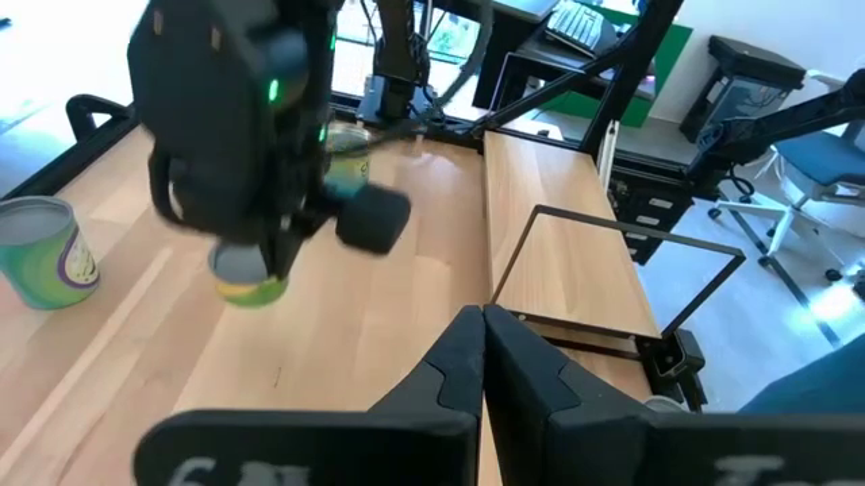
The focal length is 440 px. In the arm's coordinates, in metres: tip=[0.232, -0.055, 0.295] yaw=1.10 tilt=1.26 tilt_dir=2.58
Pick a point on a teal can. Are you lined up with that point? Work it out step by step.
Teal can: at (49, 270)
Spot straight below the gripper: below the image
Gap right in the image ≈ -0.296 m
Gap up in the image ≈ 0.212 m
Image right, in the arm's axes = (cos(yaw), sin(yaw)) = (cos(1.10), sin(1.10)) = (0.454, 0.891)
Image up, in the arm's axes = (-sin(yaw), cos(yaw)) = (-0.891, 0.454)
Move = gap right * image right + gap up * image up = -0.296 * (0.454, 0.891) + 0.212 * (-0.891, 0.454) = (-0.323, -0.167) m
Target = tip + move = (0.232, -0.055) + (-0.323, -0.167) = (-0.091, -0.222) m
Length of the move = sqrt((-0.323)^2 + (-0.167)^2) = 0.364 m
Lined up (within 0.02 m)? 0.364 >= 0.02, so no
